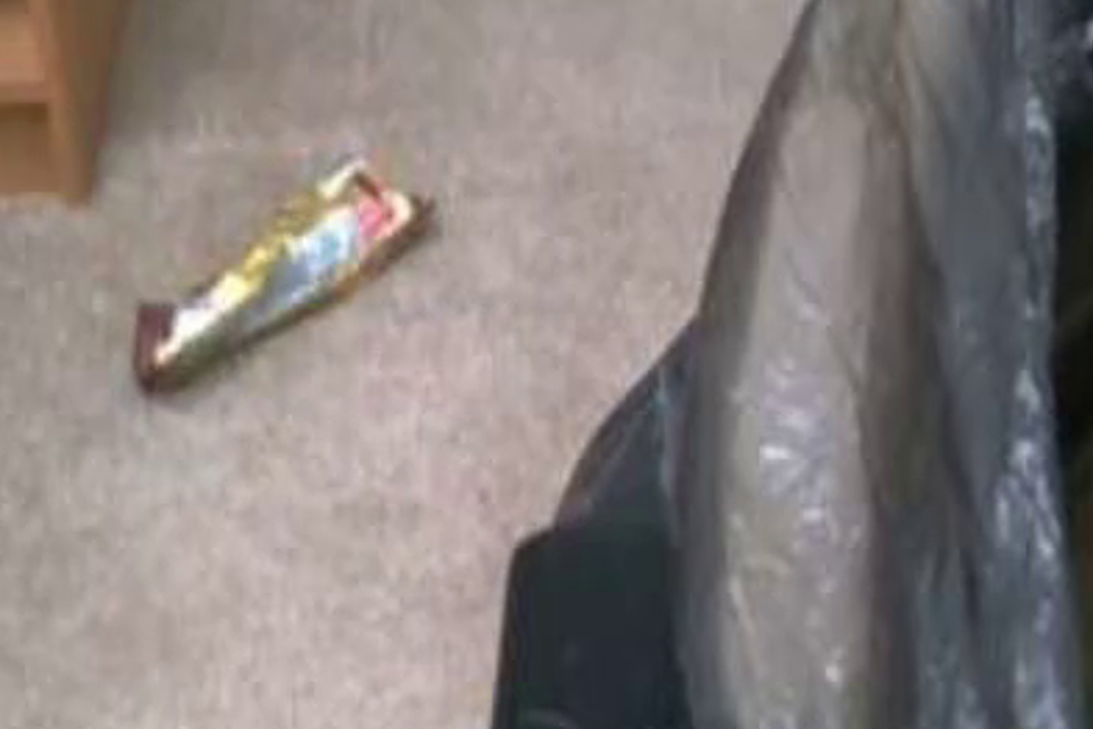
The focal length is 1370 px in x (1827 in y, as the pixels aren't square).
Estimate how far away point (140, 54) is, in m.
1.013
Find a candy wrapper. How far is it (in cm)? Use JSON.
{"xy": [343, 223], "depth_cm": 86.1}
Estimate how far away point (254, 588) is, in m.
0.715
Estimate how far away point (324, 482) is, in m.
0.763
